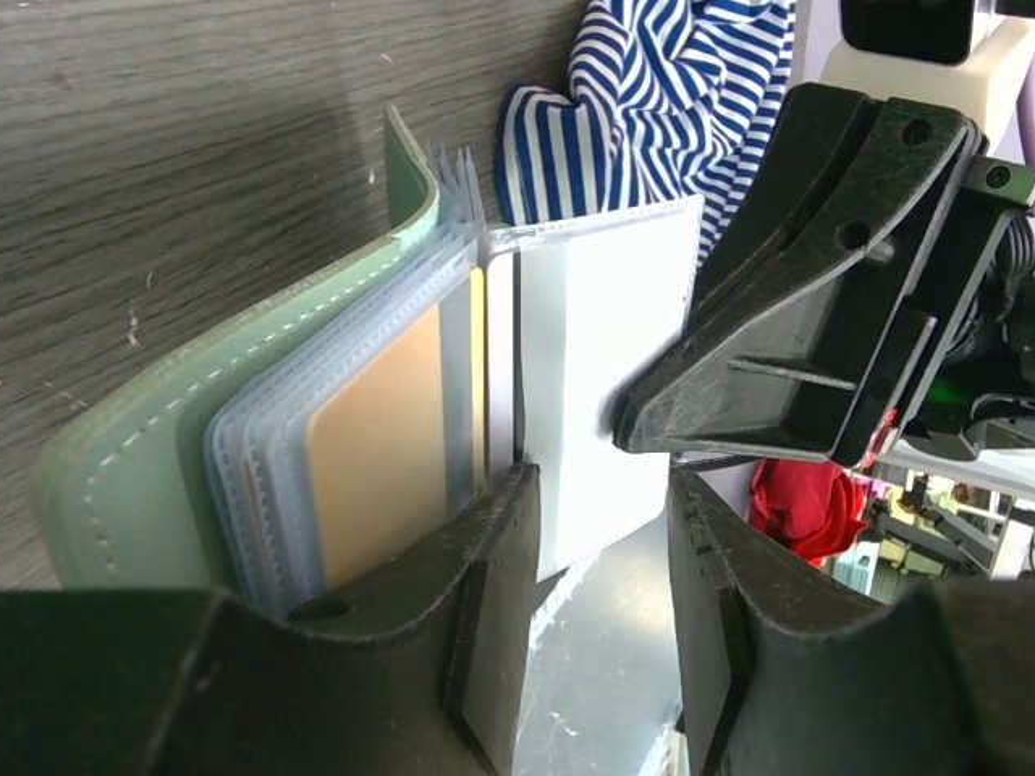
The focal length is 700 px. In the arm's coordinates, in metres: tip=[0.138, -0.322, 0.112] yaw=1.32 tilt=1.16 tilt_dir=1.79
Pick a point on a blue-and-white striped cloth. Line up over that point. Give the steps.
Blue-and-white striped cloth: at (680, 65)
Where the gripper would land: (278, 391)
Gap right in the picture ≈ 0.203 m
Gap up in the picture ≈ 0.078 m
Picture right, in the arm's axes = (cos(yaw), sin(yaw)) = (cos(1.32), sin(1.32)) = (0.248, 0.969)
Picture up, in the arm's axes = (-sin(yaw), cos(yaw)) = (-0.969, 0.248)
Move = gap right × picture right + gap up × picture up = 0.203 × (0.248, 0.969) + 0.078 × (-0.969, 0.248) = (-0.025, 0.216) m
New position = tip + move = (0.138, -0.322) + (-0.025, 0.216) = (0.113, -0.106) m
Length of the move = √((-0.025)² + 0.216²) = 0.217 m
Lined up before the move (within 0.02 m)? 0.217 ≥ 0.02, so no
